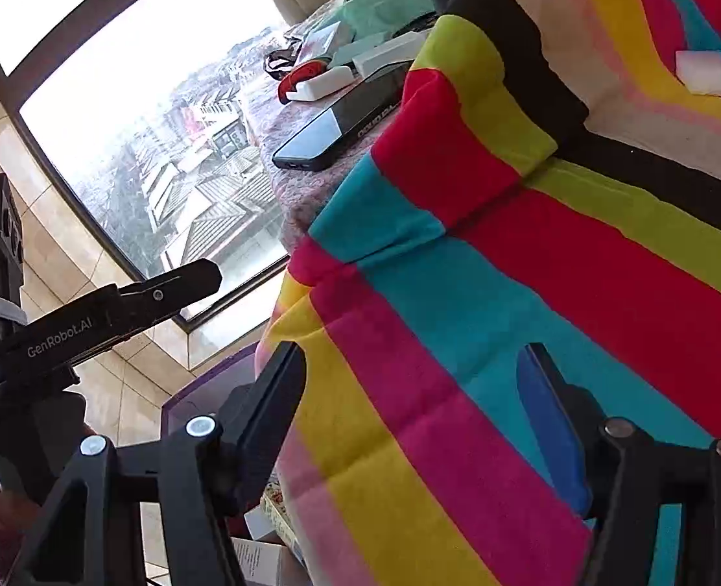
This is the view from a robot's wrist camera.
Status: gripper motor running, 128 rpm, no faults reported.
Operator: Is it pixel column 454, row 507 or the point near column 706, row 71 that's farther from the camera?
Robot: It's the point near column 706, row 71.
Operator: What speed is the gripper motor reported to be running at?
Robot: 128 rpm
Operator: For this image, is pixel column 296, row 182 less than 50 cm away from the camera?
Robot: Yes.
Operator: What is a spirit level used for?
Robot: It is used to check whether a surface is perfectly horizontal or vertical.
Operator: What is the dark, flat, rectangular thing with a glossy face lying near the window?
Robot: It looks like a smartphone.
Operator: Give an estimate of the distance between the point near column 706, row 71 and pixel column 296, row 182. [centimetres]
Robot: approx 36.8 cm
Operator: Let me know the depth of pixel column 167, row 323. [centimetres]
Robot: Pixel column 167, row 323 sits about 135.9 cm away.
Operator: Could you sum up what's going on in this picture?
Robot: Black gripper jaws are held in front of a brightly striped cloth, with a cluttered surface behind it and a window looking out over rooftops.
